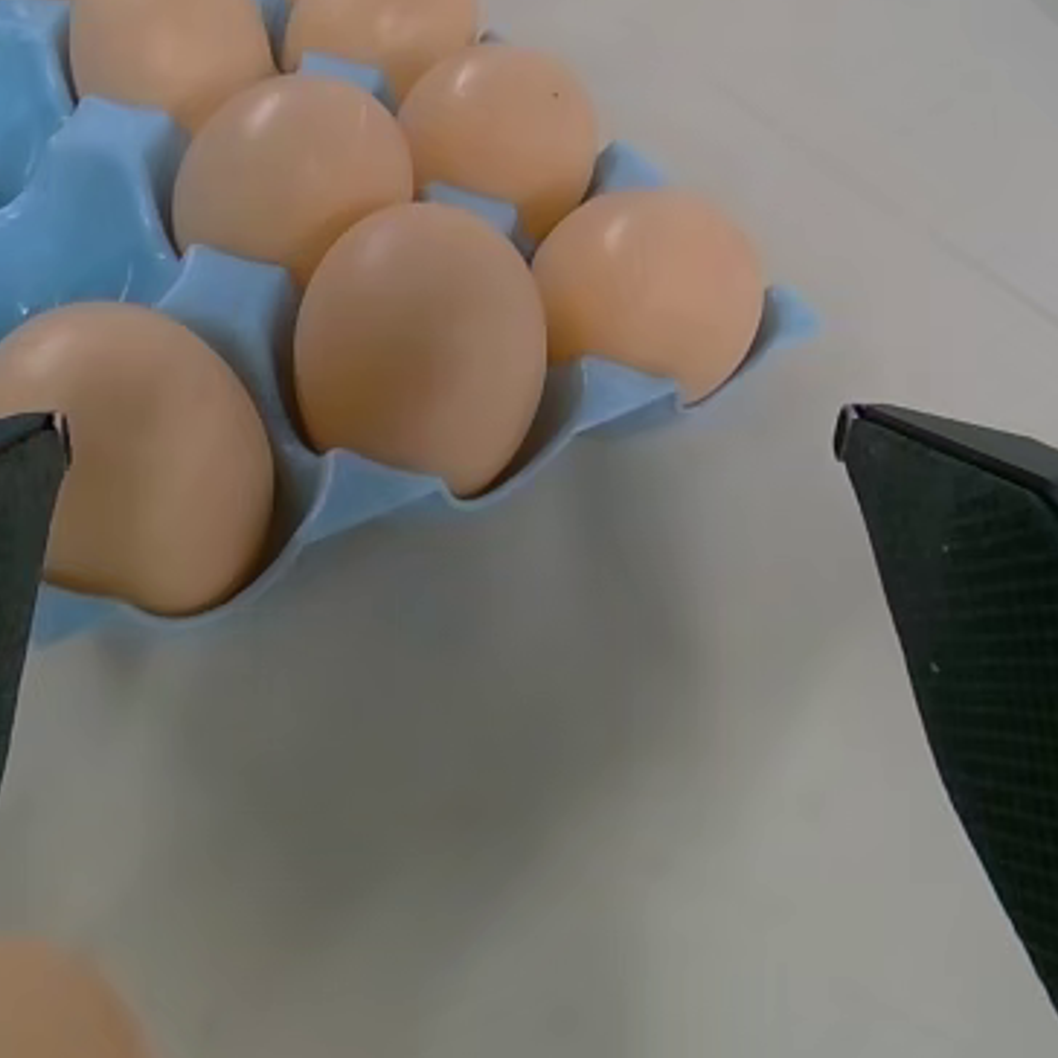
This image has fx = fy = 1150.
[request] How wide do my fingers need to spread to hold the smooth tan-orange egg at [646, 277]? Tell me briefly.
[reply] Just about 4.0 centimetres.
